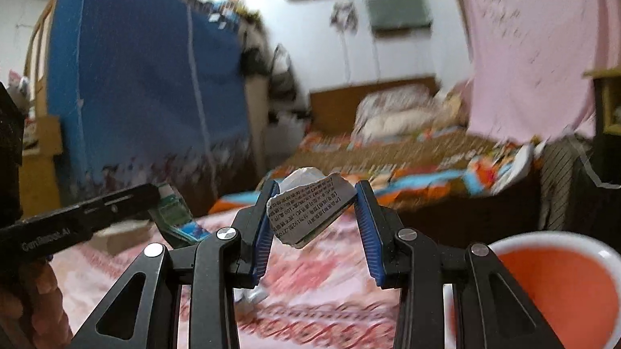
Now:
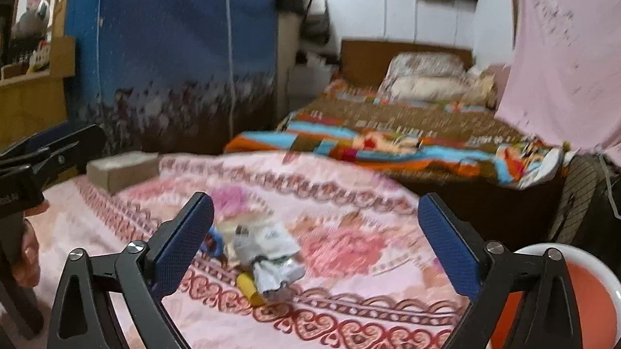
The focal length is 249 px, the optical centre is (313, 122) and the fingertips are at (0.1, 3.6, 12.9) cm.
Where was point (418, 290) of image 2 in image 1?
[359, 296]
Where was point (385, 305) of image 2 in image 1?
[329, 308]
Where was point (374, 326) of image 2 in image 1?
[317, 324]
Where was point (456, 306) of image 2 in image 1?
[393, 303]
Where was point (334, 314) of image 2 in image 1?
[287, 318]
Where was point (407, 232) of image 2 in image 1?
[355, 254]
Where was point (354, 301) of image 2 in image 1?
[304, 308]
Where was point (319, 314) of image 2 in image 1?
[276, 319]
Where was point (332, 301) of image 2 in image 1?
[287, 310]
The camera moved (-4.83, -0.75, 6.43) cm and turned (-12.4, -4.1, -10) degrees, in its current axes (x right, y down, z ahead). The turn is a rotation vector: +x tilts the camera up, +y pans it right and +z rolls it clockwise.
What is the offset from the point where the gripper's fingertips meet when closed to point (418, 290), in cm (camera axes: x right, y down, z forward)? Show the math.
Match in image 1: (359, 296)
Lens distortion: too large to triangulate
Depth ~ 14.5 cm
Right of the camera ~ 8.0 cm
Down from the camera ~ 12.7 cm
Offset = (right, down, depth) - fingertips = (8.0, 12.7, 14.5) - (0.1, 3.6, 12.9) = (7.9, 9.1, 1.6) cm
Between the fingers? no
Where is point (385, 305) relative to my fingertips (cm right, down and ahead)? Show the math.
Match in image 1: (329, 308)
Lens distortion: noticeable, but triangulation still works here
With the camera's turn undone = (329, 308) rotated by (12.4, 4.1, 10) degrees = (319, 237)
Shift in y = 237 - 305 = -68 px
Pixels from centre = 237 - 122 = 115 px
Depth = (focal length * move down - pixels from centre * move ahead) / shift = (249 * (-0.75) - 115 * 6.43) / (-68) = (-186.75 - 739.45) / (-68) = -926.2 / (-68) = 13.6 cm
Right of the camera ~ 5.2 cm
Down from the camera ~ 13.0 cm
Offset = (right, down, depth) - fingertips = (5.2, 13.0, 13.6) - (0.1, 3.6, 12.9) = (5.1, 9.4, 0.7) cm
Between the fingers? no
